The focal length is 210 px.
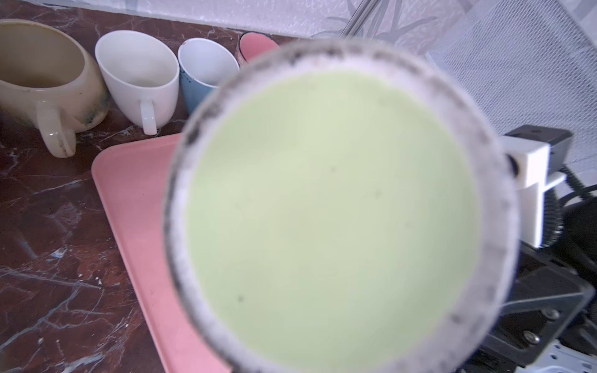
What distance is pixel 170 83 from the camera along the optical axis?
25.8 centimetres

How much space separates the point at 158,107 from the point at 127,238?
162mm

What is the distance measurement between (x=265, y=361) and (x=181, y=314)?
0.233 m

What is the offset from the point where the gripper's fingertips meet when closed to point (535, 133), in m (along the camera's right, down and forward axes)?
(0.167, -0.085, 0.051)

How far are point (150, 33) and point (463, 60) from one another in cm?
68.4

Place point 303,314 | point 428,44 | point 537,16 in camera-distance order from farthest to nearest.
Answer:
point 428,44
point 537,16
point 303,314

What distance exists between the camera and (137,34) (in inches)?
10.24

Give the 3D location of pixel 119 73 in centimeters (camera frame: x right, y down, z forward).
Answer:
(-22.6, -13.4, 26.6)

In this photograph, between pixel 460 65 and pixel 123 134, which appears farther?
pixel 460 65

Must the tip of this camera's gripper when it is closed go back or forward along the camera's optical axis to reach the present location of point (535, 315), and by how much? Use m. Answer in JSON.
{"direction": "forward", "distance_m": 0.048}

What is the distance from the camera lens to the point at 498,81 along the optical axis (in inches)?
18.56

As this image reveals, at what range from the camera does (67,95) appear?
0.726 feet

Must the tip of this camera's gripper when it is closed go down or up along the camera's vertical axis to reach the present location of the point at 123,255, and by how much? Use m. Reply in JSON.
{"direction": "down", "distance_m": 0.027}

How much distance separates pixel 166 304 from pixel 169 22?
479 mm

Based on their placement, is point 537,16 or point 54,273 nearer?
point 54,273

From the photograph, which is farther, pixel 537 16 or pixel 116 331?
pixel 537 16

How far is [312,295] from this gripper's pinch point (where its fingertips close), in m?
0.010

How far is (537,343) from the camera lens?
0.141 metres

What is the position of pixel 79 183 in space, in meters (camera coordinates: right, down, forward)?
(-0.278, -0.003, 0.266)

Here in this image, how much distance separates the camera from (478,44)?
47.8 centimetres

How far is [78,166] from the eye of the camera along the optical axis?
0.891 feet

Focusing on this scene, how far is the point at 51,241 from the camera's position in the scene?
0.238 meters

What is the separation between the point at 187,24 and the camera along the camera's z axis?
437 mm

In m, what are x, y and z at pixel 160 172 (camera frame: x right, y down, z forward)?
(-0.204, -0.018, 0.312)

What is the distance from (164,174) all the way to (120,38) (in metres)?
0.163

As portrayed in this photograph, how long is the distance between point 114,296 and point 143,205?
0.345 feet

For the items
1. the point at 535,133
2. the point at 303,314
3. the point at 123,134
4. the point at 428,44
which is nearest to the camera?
the point at 303,314
